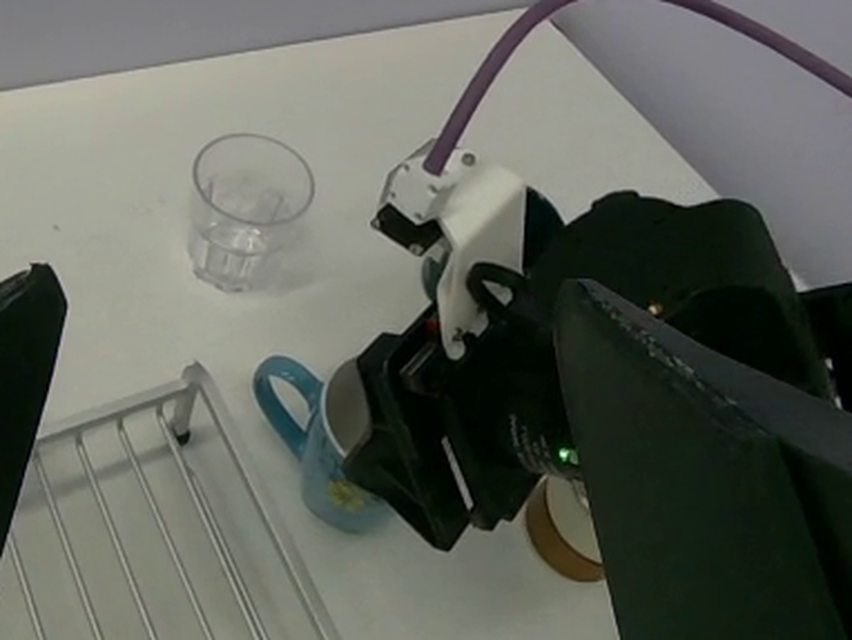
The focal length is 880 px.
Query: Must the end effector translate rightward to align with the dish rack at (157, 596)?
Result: nope
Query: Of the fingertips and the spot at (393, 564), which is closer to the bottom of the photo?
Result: the spot at (393, 564)
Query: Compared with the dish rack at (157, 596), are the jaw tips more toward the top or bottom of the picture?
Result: top
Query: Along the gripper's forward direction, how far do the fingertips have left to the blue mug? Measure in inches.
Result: 4.6
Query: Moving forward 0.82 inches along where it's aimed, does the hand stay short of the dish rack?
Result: yep
